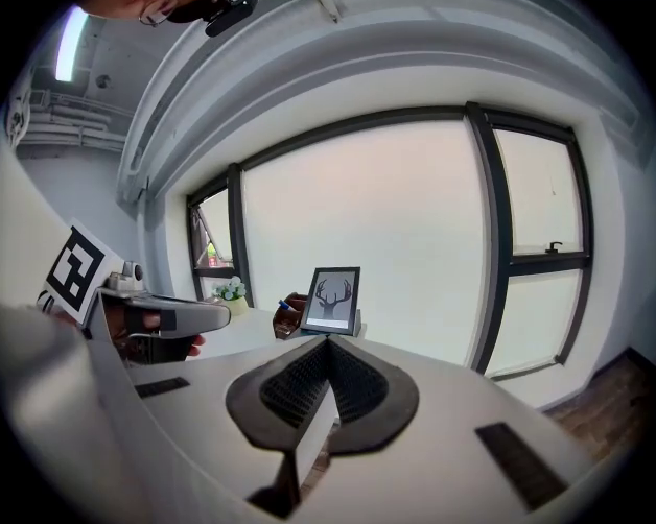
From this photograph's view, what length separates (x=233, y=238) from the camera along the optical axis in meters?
1.115

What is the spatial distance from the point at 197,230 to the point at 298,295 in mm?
1705

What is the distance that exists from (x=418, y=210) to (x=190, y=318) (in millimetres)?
917

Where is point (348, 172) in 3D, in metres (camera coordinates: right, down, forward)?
(0.118, -0.518, 0.835)

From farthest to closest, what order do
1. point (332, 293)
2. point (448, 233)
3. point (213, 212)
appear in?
point (213, 212) > point (448, 233) > point (332, 293)

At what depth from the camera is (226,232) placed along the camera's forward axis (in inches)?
51.83

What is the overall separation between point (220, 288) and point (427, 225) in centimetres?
106.1

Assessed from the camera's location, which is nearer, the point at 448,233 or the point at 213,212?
the point at 448,233

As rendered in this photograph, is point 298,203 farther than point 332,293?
Yes

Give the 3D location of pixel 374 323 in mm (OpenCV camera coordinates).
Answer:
(282, 373, 906)

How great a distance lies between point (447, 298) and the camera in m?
0.732

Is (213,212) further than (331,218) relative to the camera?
Yes

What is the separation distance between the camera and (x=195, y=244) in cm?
147.2

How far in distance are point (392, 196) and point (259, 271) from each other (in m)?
1.062

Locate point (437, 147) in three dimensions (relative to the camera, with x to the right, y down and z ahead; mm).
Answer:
(590, -617, 634)

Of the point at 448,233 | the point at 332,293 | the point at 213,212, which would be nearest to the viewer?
the point at 332,293

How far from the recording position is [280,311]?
0.512 metres

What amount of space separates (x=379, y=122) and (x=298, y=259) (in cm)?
97.3

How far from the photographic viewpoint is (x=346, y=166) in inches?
32.83

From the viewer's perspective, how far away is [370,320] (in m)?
0.914

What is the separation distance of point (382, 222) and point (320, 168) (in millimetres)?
512

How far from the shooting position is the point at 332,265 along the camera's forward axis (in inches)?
37.39

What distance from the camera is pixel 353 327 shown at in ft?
1.228
